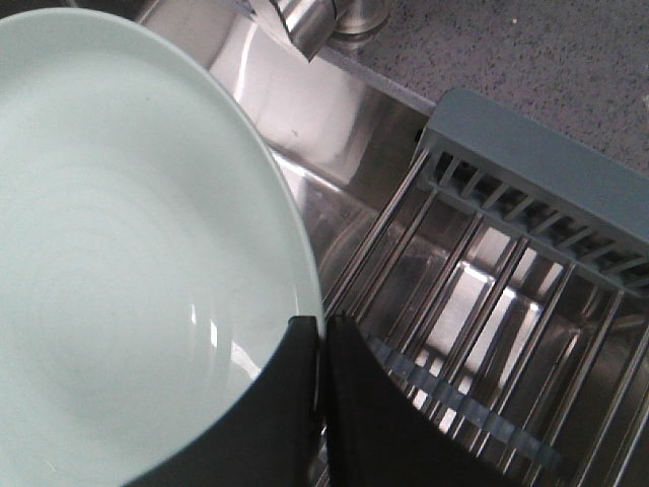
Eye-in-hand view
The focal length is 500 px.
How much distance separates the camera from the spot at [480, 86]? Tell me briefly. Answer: Maybe 31.3 cm.
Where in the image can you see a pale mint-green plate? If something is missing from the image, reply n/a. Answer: [123, 265]
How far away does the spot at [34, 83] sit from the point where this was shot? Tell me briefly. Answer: Estimated at 16.6 cm.
